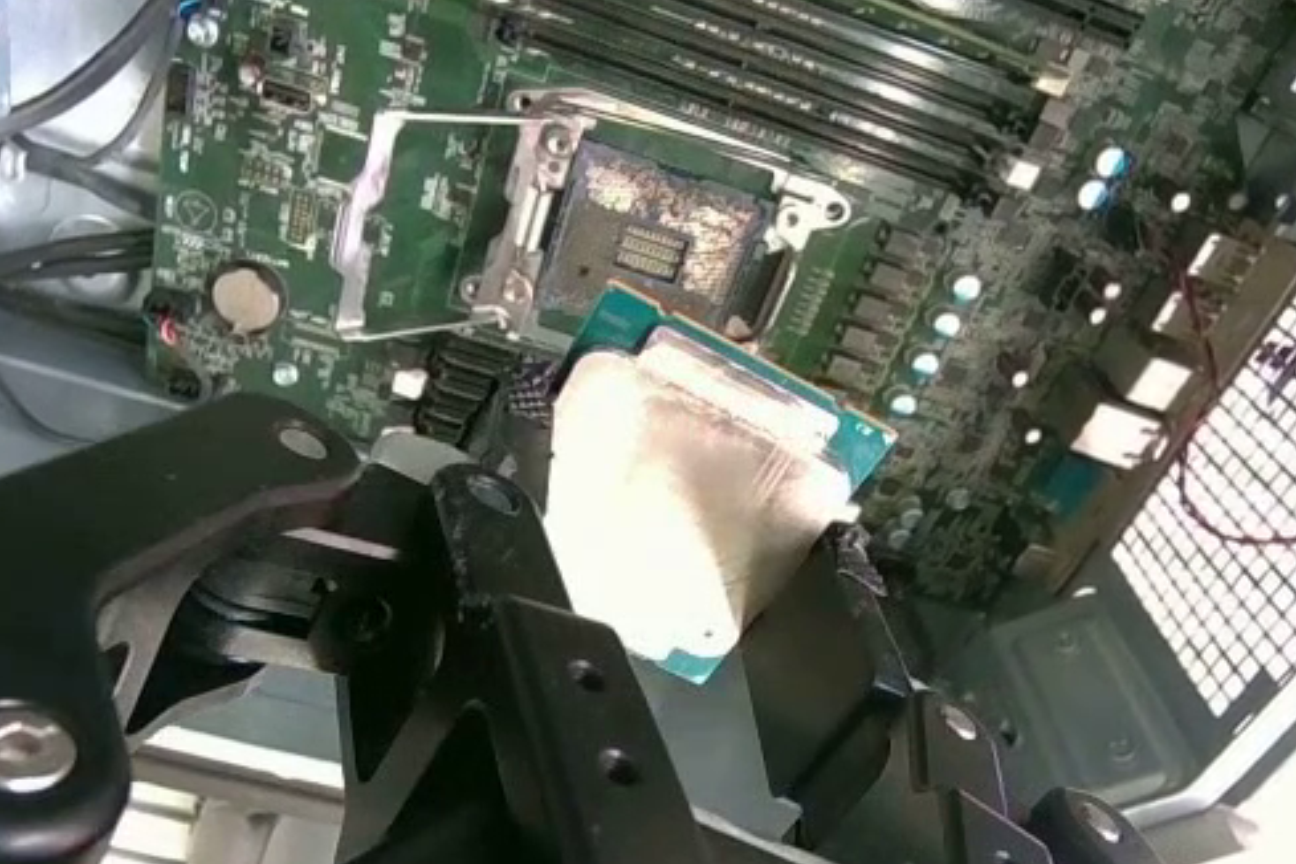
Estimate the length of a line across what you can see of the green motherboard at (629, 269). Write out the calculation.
True span ≈ 30.0 cm
Opposite edges: (157, 269), (1162, 269)
Span in pixels = 1162 - 157 = 1005 px
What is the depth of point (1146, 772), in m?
0.27
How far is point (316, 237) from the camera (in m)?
0.31
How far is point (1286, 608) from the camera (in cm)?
25.6
